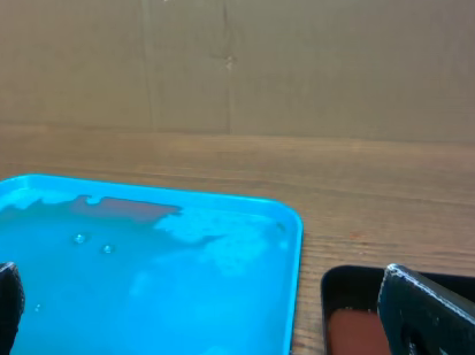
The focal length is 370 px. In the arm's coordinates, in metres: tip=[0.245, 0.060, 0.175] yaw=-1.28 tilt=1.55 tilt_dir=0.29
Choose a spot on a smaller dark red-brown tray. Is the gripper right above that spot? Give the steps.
Smaller dark red-brown tray: pixel (339, 285)
Spot straight below the gripper: below the picture
Offset right in the picture ≈ 0.099 m
Offset up in the picture ≈ 0.150 m
Picture right, in the arm's axes = (cos(yaw), sin(yaw)) = (cos(-1.28), sin(-1.28)) = (0.287, -0.958)
Picture up, in the arm's axes = (-sin(yaw), cos(yaw)) = (0.958, 0.287)
Move = offset right * picture right + offset up * picture up = 0.099 * (0.287, -0.958) + 0.150 * (0.958, 0.287) = (0.172, -0.052) m
Target = tip + move = (0.245, 0.060) + (0.172, -0.052) = (0.417, 0.008) m
Distance to move = sqrt(0.172^2 + (-0.052)^2) = 0.180 m
Lined up (within 0.02 m)? 0.180 >= 0.02, so no
